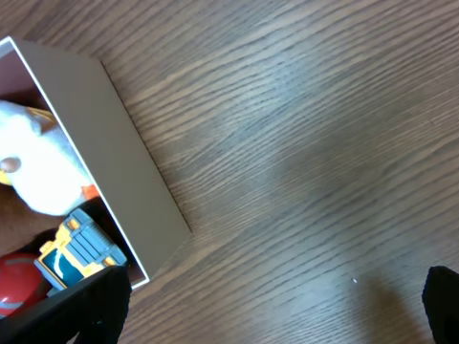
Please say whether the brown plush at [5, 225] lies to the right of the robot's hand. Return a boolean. False
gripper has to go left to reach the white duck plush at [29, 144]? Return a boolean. True
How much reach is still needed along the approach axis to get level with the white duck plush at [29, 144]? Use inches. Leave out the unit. 6.0
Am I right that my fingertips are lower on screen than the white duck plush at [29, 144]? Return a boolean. True
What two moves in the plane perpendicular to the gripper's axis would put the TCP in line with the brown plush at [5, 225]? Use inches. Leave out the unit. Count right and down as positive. -9.2, 3.3
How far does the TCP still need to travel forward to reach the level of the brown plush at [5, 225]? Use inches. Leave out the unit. 5.9
